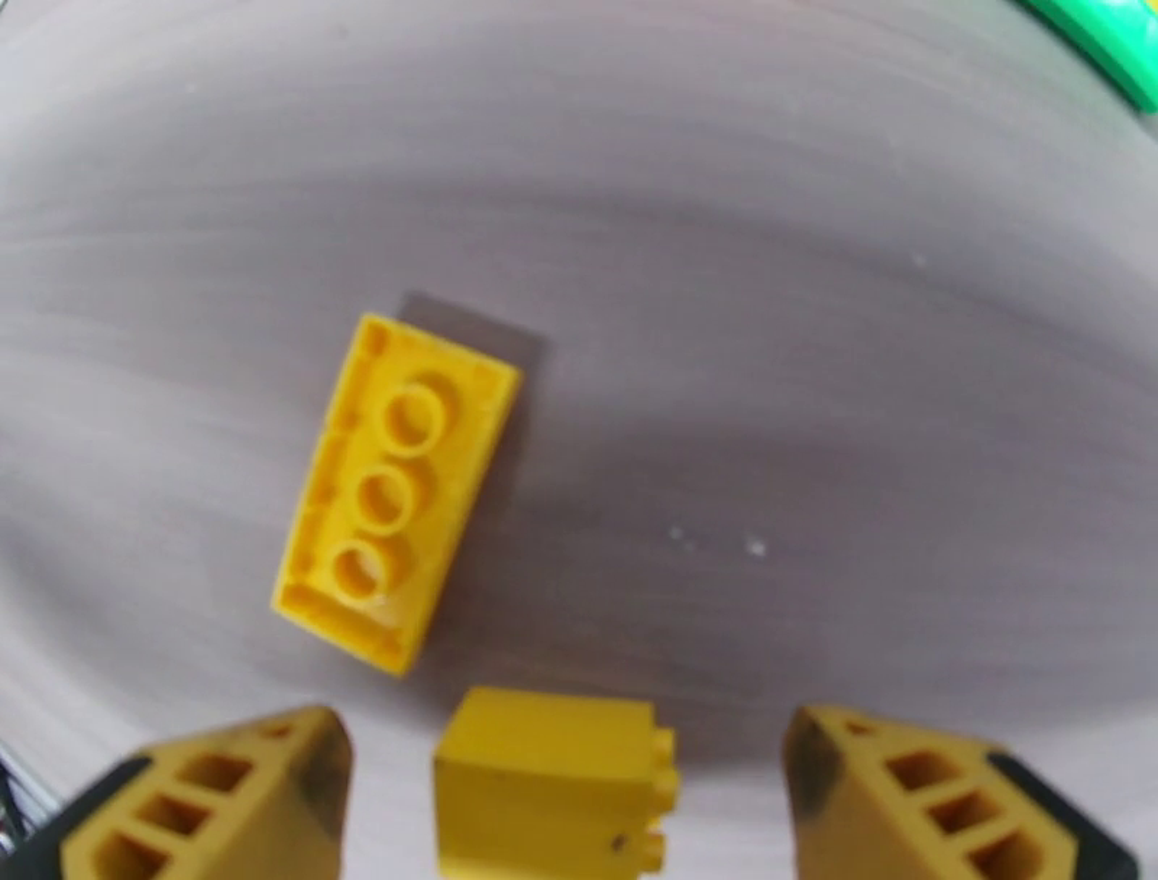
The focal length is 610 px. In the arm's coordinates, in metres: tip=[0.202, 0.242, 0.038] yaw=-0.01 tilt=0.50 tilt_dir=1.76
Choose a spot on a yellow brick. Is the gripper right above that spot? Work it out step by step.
Yellow brick: at (559, 793)
Spot straight below the gripper: (588, 738)
Error right in the image ≈ -0.004 m
Error up in the image ≈ -0.008 m
Image right, in the arm's axes = (cos(yaw), sin(yaw)) = (cos(-0.01), sin(-0.01)) = (1.000, -0.010)
Image up, in the arm's axes = (-sin(yaw), cos(yaw)) = (0.010, 1.000)
Move = error right × image right + error up × image up = -0.004 × (1.000, -0.010) + (-0.008) × (0.010, 1.000) = (-0.004, -0.008) m
Target = tip + move = (0.202, 0.242) + (-0.004, -0.008) = (0.198, 0.234) m
Distance to move = √((-0.004)² + (-0.008)²) = 0.009 m
Lined up (within 0.02 m)? 0.009 < 0.02, so yes
